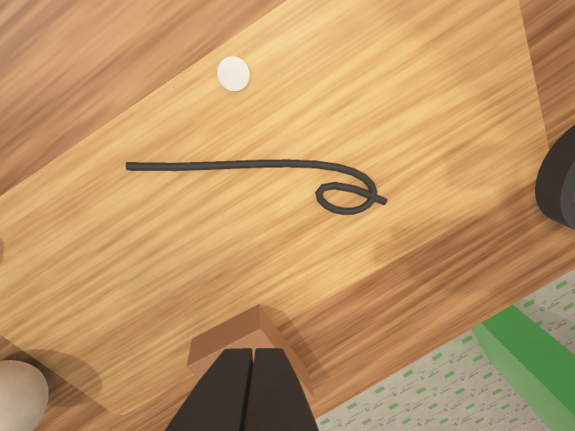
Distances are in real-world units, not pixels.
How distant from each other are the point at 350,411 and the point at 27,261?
1598 mm

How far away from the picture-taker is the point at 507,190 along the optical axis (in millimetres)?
272

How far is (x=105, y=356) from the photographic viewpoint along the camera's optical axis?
0.928ft

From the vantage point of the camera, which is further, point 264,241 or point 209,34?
point 264,241

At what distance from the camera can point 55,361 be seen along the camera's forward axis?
27.8cm

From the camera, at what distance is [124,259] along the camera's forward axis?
0.817ft

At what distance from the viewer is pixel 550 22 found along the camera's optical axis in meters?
0.223

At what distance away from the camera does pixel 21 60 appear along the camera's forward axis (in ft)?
0.622

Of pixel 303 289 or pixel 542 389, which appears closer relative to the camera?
pixel 303 289

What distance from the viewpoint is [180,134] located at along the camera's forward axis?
218 millimetres

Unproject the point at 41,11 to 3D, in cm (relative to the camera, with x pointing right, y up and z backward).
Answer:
(-14.3, 11.9, -18.2)

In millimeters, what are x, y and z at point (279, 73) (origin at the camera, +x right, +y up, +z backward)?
(-6, 96, -212)

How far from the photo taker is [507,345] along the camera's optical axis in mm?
1012

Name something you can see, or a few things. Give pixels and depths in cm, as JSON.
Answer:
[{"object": "coin", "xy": [233, 73], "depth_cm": 20.6}]

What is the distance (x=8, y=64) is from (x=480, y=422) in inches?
87.74

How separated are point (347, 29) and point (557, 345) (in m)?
1.180

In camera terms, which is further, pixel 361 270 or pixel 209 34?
pixel 361 270

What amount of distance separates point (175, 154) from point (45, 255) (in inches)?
5.11
